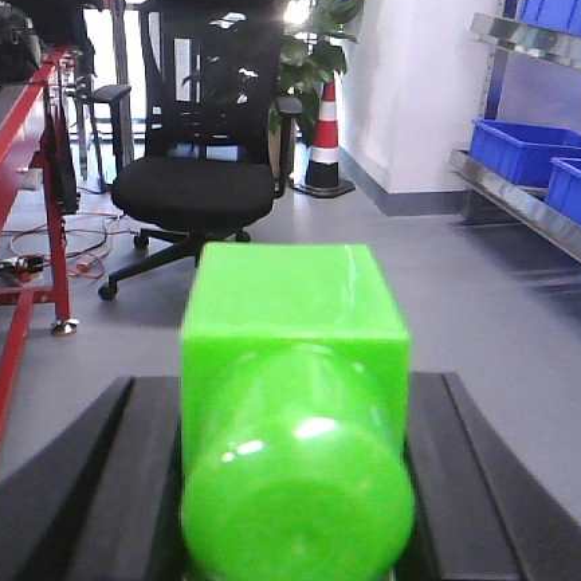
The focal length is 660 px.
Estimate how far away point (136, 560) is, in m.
0.07
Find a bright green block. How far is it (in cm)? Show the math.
Pixel: (294, 326)
Edges: (181, 411), (407, 411)
Span in the image = 407 - 181 = 226 px
Real span ≈ 3.1 cm
Depth = focal length × real span / span in the image = 660 × 3.1 / 226 = 9.1 cm
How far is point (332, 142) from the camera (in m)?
3.00
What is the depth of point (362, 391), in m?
0.09
